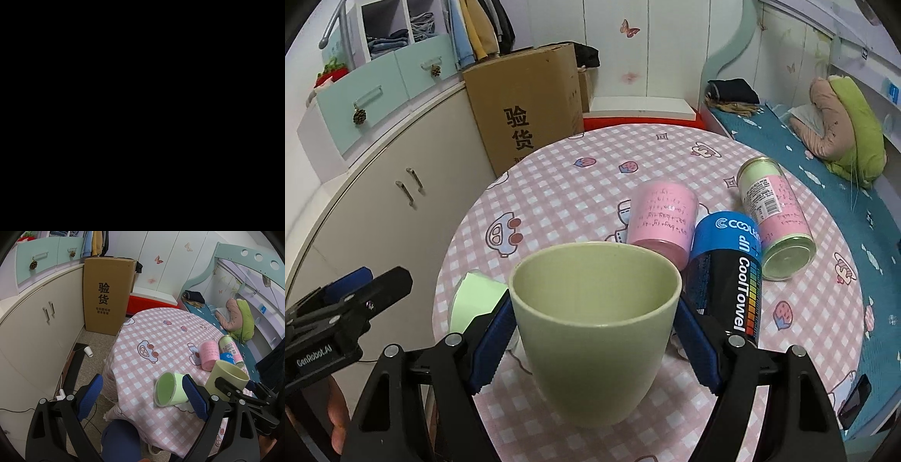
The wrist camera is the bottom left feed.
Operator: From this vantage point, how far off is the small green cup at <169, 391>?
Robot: around 16 centimetres
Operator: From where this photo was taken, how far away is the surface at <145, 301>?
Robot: around 130 centimetres
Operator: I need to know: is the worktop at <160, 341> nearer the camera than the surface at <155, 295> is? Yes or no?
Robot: yes
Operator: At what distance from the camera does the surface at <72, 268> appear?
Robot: around 54 centimetres
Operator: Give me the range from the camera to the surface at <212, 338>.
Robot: around 40 centimetres
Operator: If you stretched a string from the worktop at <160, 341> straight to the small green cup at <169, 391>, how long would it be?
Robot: around 17 centimetres
